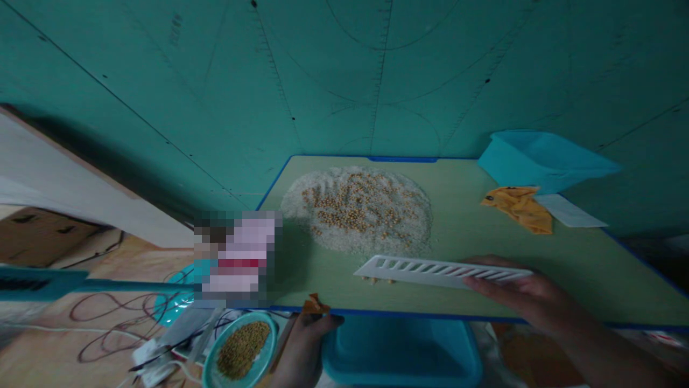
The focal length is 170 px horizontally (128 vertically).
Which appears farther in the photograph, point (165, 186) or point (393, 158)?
point (165, 186)

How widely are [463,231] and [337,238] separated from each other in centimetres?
22.0

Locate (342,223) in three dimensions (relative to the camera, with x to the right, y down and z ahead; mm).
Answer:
(-17, 68, 298)

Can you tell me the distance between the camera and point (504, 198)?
34.9cm

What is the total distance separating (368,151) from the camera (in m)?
0.483

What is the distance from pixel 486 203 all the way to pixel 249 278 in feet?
1.430

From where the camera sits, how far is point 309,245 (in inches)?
11.02

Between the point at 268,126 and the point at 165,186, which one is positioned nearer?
the point at 268,126

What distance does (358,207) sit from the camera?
1.072 ft

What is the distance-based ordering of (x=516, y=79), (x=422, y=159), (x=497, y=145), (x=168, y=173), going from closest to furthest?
(x=516, y=79)
(x=497, y=145)
(x=422, y=159)
(x=168, y=173)

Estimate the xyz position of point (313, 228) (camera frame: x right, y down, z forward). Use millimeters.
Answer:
(-65, 78, 296)

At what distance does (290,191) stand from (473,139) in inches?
19.03

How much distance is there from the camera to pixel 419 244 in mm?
276

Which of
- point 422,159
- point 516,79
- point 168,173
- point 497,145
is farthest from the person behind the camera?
point 168,173

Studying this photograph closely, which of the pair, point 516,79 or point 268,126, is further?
point 268,126

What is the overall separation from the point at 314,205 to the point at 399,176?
0.218 m

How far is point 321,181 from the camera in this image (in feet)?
1.265

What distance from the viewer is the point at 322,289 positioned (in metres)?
0.232

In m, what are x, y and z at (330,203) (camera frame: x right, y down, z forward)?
(-0.042, 0.021, 0.338)

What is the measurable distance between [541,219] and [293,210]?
451mm

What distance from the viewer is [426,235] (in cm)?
29.0

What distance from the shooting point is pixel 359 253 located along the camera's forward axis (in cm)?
27.0

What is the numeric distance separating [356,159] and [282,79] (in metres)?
0.271
